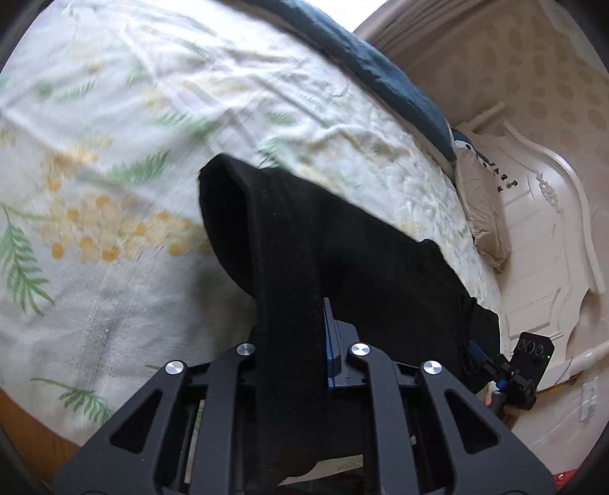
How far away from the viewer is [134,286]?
0.293ft

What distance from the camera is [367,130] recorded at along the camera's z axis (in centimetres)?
35.6

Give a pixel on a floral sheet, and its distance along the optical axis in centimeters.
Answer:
[114, 160], 9.7 centimeters

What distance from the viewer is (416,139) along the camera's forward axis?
698 millimetres

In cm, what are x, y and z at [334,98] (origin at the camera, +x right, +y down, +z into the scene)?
(5.5, -26.6, 36.0)

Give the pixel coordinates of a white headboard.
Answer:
(548, 236)

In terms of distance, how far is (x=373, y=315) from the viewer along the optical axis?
0.17 meters

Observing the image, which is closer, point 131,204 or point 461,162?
point 131,204

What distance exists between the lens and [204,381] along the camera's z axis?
66 mm

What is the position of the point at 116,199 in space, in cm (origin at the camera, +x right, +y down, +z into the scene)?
(-10.0, -2.5, 9.4)

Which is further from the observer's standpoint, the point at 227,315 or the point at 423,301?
the point at 423,301

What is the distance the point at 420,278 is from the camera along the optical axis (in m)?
0.24

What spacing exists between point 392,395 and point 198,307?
0.315 feet

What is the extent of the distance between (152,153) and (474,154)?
113.5 cm

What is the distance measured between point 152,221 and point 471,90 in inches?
73.09

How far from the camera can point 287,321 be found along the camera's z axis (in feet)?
0.26

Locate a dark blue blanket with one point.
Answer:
(373, 65)

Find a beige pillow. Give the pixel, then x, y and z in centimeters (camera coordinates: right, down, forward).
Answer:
[483,213], at (64.3, -11.5, 65.2)

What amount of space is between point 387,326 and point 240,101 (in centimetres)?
24.3

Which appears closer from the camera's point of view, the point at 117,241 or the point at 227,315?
the point at 117,241

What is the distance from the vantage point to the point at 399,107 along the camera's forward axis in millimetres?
625
